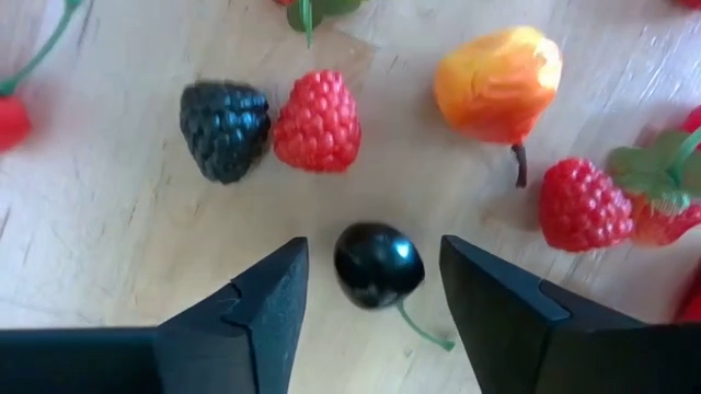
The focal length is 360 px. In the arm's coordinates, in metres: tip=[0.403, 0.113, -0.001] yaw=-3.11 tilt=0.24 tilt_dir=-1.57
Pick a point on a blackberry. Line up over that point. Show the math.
Blackberry: at (225, 119)
Going straight down, the gripper lands at: (382, 256)
Offset right in the image ~ -0.041 m
Offset up in the image ~ 0.039 m
Image right, in the arm's axes = (cos(yaw), sin(yaw)) = (cos(-3.11), sin(-3.11)) = (-1.000, -0.032)
Image up, in the arm's axes = (-sin(yaw), cos(yaw)) = (0.032, -1.000)
Move = offset right * image right + offset up * image up = -0.041 * (-1.000, -0.032) + 0.039 * (0.032, -1.000) = (0.042, -0.038) m
Target = tip + move = (0.403, 0.113) + (0.042, -0.038) = (0.445, 0.075) m
Distance to move = sqrt(0.042**2 + (-0.038)**2) = 0.057 m
Lined up before the move (within 0.02 m)? 0.057 >= 0.02, so no
